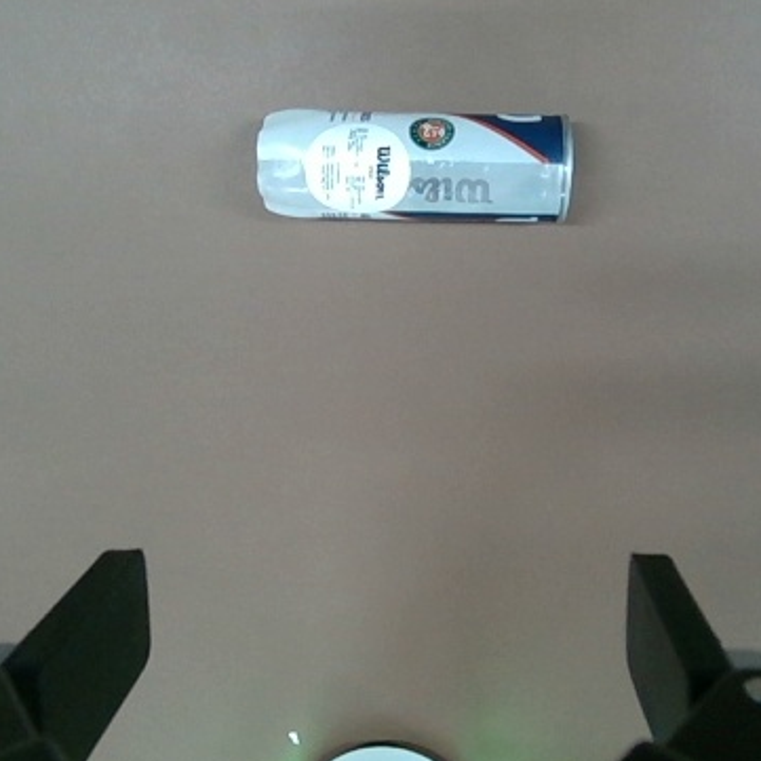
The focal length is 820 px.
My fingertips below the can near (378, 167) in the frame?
Yes.

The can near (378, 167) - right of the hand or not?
No.

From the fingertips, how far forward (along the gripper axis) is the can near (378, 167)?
38.9 centimetres ahead.

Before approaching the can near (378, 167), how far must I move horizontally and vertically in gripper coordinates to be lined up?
Go 3.0 centimetres left and 11.2 centimetres up.

